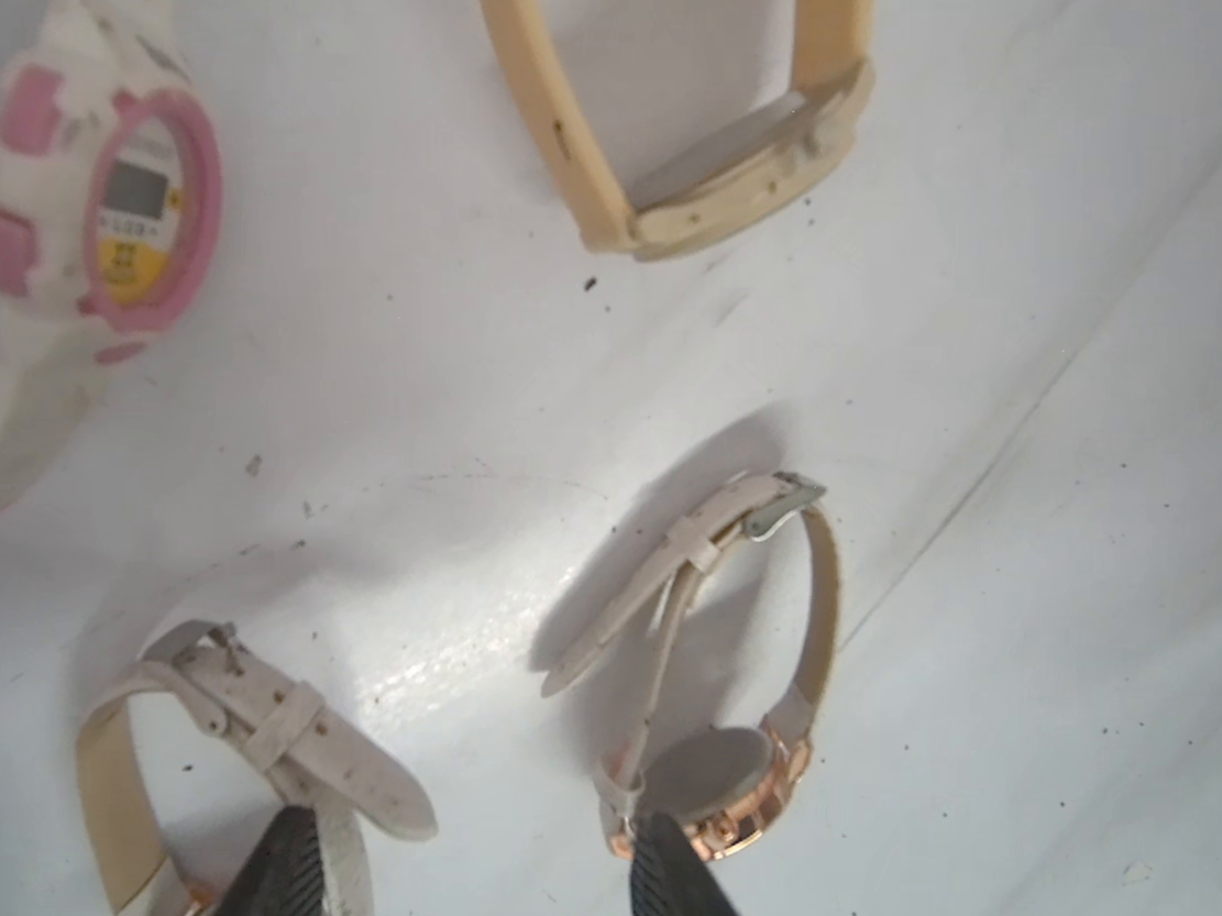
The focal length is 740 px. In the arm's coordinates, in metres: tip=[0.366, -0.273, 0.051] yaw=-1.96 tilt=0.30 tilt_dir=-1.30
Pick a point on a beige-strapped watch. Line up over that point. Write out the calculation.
Beige-strapped watch: pixel (748, 165)
Where the gripper would land: (453, 689)
Offset right in the image ≈ 0.029 m
Offset up in the image ≈ 0.080 m
Image right, in the arm's axes = (cos(yaw), sin(yaw)) = (cos(-1.96), sin(-1.96)) = (-0.379, -0.925)
Image up, in the arm's axes = (-sin(yaw), cos(yaw)) = (0.925, -0.379)
Move = offset right · image right + offset up · image up = 0.029 · (-0.379, -0.925) + 0.080 · (0.925, -0.379) = (0.063, -0.057) m
Target = tip + move = (0.366, -0.273) + (0.063, -0.057) = (0.429, -0.330) m
Length of the move = √(0.063² + (-0.057)²) = 0.085 m
Lined up to begin with (within 0.02 m)? 0.085 ≥ 0.02, so no
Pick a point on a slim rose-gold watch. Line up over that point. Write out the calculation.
Slim rose-gold watch: pixel (713, 788)
Where the gripper would land: (453, 689)
Offset right in the image ≈ 0.041 m
Offset up in the image ≈ -0.012 m
Image right, in the arm's axes = (cos(yaw), sin(yaw)) = (cos(-1.96), sin(-1.96)) = (-0.379, -0.925)
Image up, in the arm's axes = (-sin(yaw), cos(yaw)) = (0.925, -0.379)
Move = offset right · image right + offset up · image up = 0.041 · (-0.379, -0.925) + (-0.012) · (0.925, -0.379) = (-0.027, -0.033) m
Target = tip + move = (0.366, -0.273) + (-0.027, -0.033) = (0.339, -0.306) m
Length of the move = √((-0.027)² + (-0.033)²) = 0.043 m
Lined up to begin with (within 0.02 m)? 0.043 ≥ 0.02, so no
